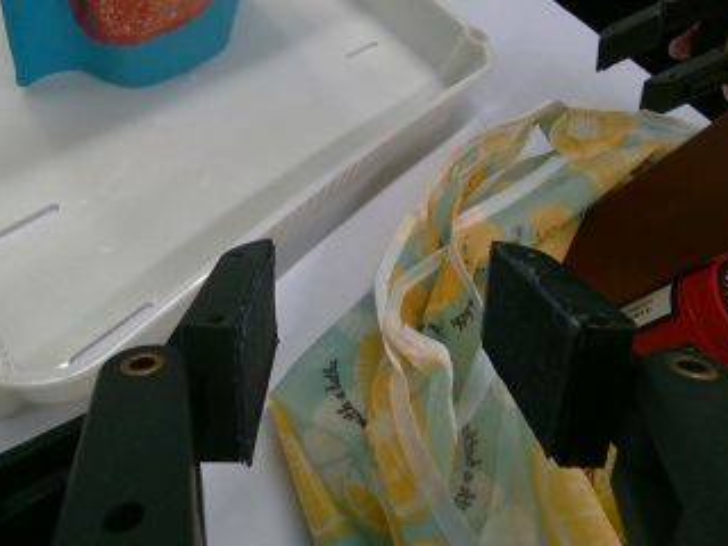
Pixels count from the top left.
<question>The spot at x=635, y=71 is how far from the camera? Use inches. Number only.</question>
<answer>18.2</answer>
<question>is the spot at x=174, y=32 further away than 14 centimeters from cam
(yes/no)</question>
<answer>yes</answer>
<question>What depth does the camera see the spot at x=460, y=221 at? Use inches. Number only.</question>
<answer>8.4</answer>
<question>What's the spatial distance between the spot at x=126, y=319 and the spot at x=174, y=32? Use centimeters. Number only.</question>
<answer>13.6</answer>
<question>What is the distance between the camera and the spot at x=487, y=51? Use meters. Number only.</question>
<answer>0.308</answer>
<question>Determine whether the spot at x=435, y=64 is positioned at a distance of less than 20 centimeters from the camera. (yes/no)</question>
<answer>no</answer>
